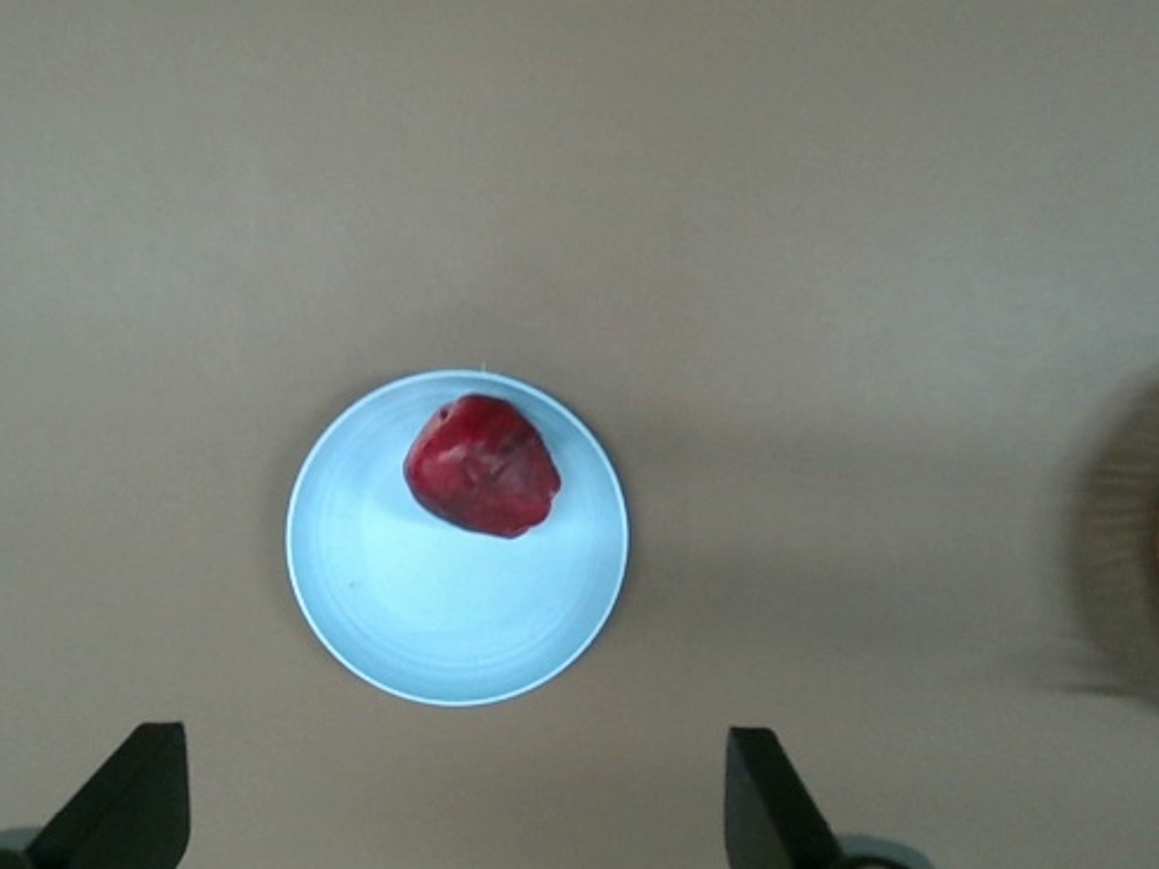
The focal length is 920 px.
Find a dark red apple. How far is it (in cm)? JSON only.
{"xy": [477, 467], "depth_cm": 47.9}
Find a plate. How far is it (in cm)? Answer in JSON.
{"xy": [451, 615], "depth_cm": 55.8}
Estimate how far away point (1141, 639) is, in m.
0.589
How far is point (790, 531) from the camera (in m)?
0.569
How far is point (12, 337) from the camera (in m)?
0.533
